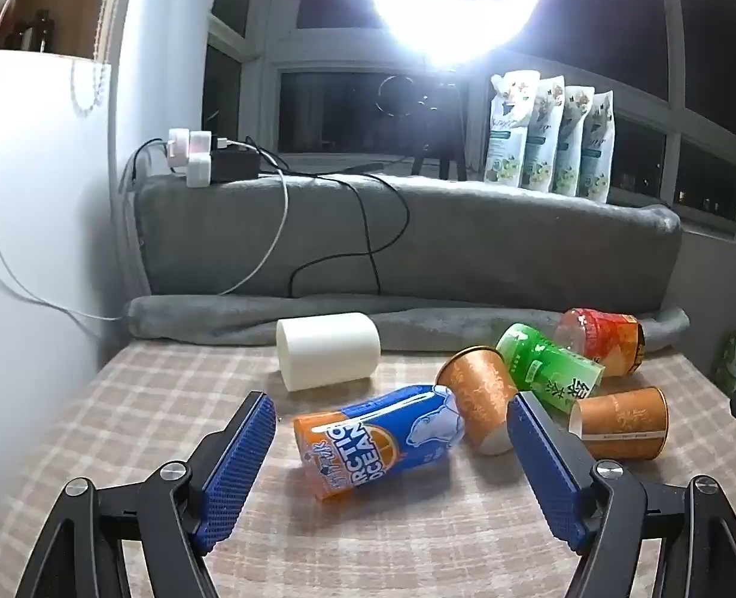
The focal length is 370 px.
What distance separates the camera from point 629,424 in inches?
9.40

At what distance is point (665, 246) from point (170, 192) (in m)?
0.73

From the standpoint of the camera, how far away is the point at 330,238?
0.45 m

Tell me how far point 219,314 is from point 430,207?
11.41 inches

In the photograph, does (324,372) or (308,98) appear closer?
(324,372)

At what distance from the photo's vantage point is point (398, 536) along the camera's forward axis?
0.22m

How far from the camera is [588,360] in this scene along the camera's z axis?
320 millimetres

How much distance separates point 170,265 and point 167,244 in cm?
3.0

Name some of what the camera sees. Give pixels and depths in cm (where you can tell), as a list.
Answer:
- red cup [602,337]: 34.4 cm
- green cup [549,374]: 32.8 cm
- white cup [330,350]: 34.9 cm
- orange paper cup [623,421]: 24.2 cm
- white wall [14,256]

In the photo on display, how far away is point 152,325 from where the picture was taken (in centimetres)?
42.3

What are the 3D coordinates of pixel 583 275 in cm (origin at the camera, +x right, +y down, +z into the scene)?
(30.5, -3.4, 45.9)

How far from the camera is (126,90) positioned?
1.297 ft

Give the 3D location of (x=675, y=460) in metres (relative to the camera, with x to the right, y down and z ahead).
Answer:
(0.299, 0.162, 0.241)

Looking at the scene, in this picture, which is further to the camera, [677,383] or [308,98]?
[308,98]

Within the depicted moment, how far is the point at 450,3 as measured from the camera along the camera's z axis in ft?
1.34

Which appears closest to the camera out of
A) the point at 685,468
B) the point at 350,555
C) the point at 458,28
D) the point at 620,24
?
the point at 350,555

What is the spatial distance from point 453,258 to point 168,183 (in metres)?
0.39

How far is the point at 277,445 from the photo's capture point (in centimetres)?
29.5
